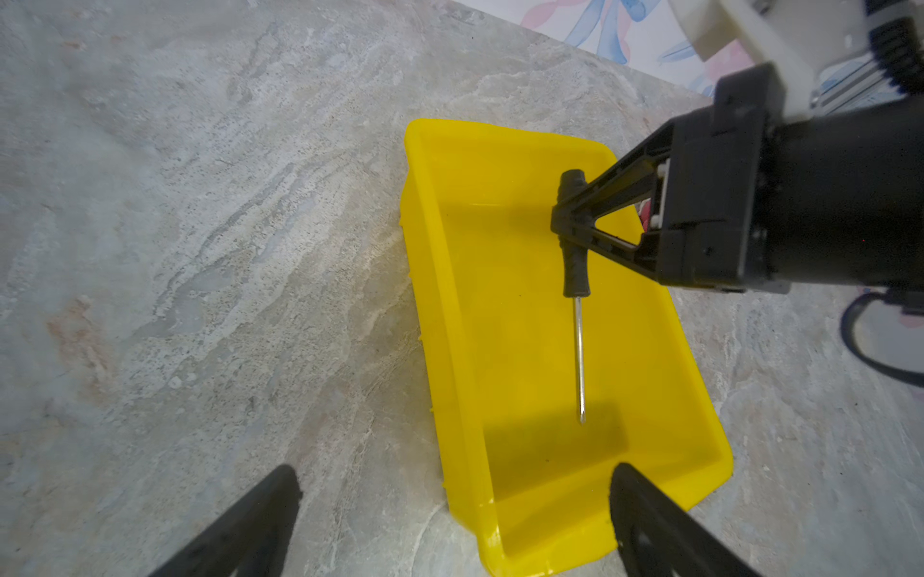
Pointing the fingers straight at the screwdriver calls for a shift of 0.08 m right and 0.06 m up.
The arm's lateral step to align the jaws with the shallow yellow plastic bin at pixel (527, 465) is 0.05 m right.
Moving straight along its axis, the tool tip reaches the level of the screwdriver after 0.15 m.
The forward distance from the fingertips along the approach axis to the shallow yellow plastic bin is 0.09 m.
